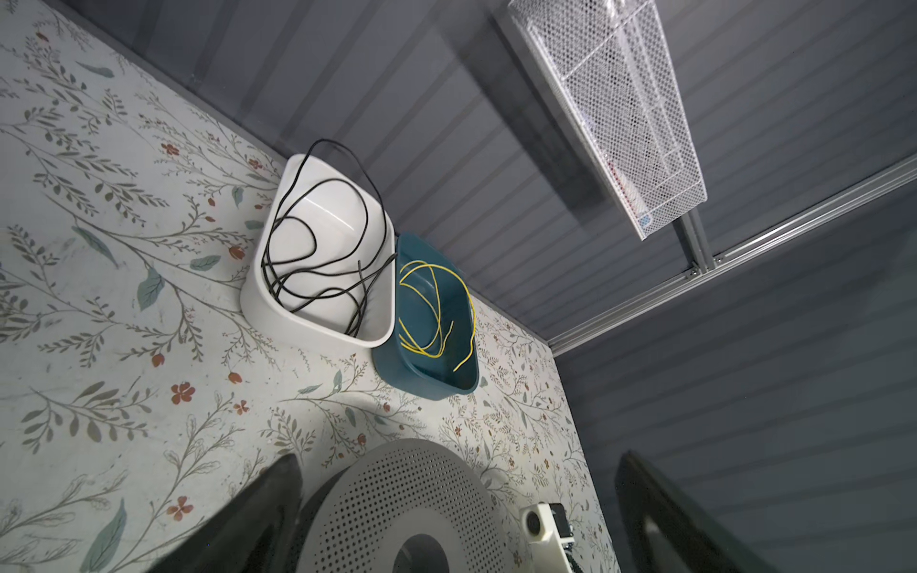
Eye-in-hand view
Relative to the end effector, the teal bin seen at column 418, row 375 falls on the left.
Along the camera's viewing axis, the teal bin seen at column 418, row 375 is 392 millimeters out.
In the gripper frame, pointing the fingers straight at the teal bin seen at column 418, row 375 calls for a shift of 45 millimeters left and 178 millimeters down.
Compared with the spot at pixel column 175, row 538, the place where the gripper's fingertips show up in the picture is higher.
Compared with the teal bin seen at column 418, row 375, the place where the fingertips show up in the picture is lower.
